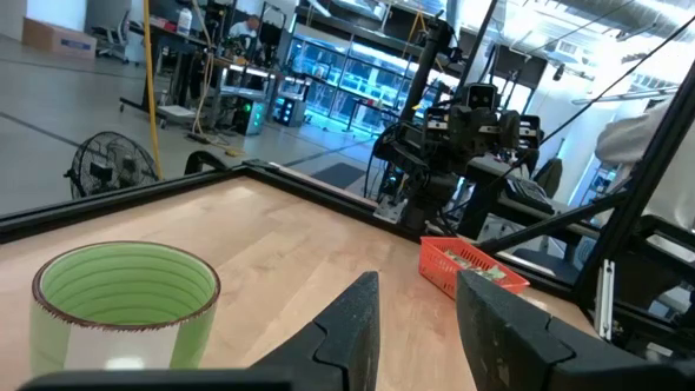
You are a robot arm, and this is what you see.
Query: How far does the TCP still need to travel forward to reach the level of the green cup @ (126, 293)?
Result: 11.2 cm.
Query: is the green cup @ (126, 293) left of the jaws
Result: yes
